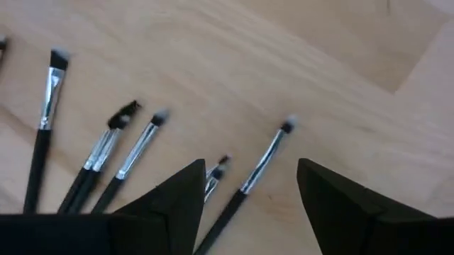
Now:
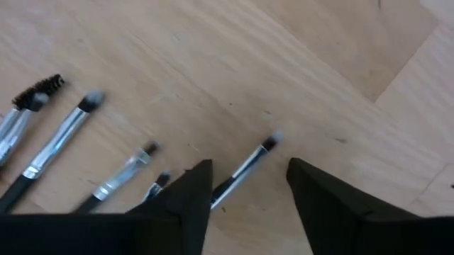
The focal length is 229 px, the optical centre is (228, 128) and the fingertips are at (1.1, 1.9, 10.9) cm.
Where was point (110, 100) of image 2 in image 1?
[172, 115]
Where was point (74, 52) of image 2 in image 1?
[144, 82]
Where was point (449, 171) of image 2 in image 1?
out of view
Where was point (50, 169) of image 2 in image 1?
[132, 172]
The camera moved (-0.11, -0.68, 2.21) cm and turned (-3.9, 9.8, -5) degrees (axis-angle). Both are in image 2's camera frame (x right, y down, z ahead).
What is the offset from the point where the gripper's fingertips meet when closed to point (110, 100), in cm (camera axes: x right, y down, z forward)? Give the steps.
Match in image 1: (172, 115)
Lens distortion: small
With the camera's turn undone = (172, 115) rotated by (3.9, -9.8, 5) degrees = (130, 91)
Shift in x = 130 - 110 = 20 px
Pixels from centre = 130 - 228 = -98 px
Depth = (focal length × move right - pixels from centre × move ahead) / shift = (229 × (-0.11) - (-98) × 2.21) / 20 = (-25.19 - (-216.58)) / 20 = 191.39 / 20 = 9.6 cm
Right of the camera = (x - centre x) × depth / focal length = (110 - 228) × 9.6 / 229 = -4.9 cm
Down from the camera = (y - centre y) × depth / focal length = (100 - 128) × 9.6 / 229 = -1.2 cm
Offset = (right, down, depth) - fingertips = (-4.9, -1.2, 9.6) - (1.1, 1.9, 10.9) = (-6.0, -3.1, -1.3) cm
If I closed now, would that point be between the fingertips? no
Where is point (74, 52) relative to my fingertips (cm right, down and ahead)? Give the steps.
Match in image 1: (144, 82)
Lens distortion: small
With the camera's turn undone = (144, 82) rotated by (3.9, -9.8, 5) degrees = (100, 51)
Shift in x = 100 - 74 = 26 px
Pixels from centre = 100 - 228 = -128 px
Depth = (focal length × move right - pixels from centre × move ahead) / shift = (229 × (-0.11) - (-128) × 2.21) / 26 = (-25.19 - (-282.88)) / 26 = 257.69 / 26 = 9.9 cm
Right of the camera = (x - centre x) × depth / focal length = (74 - 228) × 9.9 / 229 = -6.7 cm
Down from the camera = (y - centre y) × depth / focal length = (52 - 128) × 9.9 / 229 = -3.3 cm
Offset = (right, down, depth) - fingertips = (-6.7, -3.3, 9.9) - (1.1, 1.9, 10.9) = (-7.8, -5.2, -1.0) cm
If I closed now, would that point be between the fingertips? no
